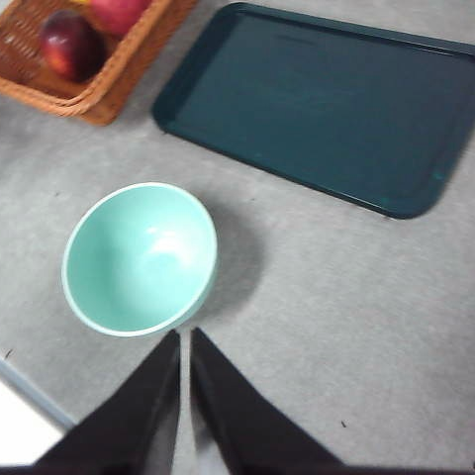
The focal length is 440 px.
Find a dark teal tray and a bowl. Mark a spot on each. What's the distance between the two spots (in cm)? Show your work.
Dark teal tray: pixel (358, 113), depth ≈ 37.2 cm
Bowl: pixel (141, 256), depth ≈ 38.4 cm
Difference across the image ≈ 21.8 cm
Depth difference = 38.4 - 37.2 = 1.2 cm
Straight-line distance = √(difference across the image² + depth difference²) = √(21.8² + 1.2²) = 21.8 cm
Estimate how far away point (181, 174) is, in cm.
40.9
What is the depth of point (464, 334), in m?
0.288
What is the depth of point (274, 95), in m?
0.406
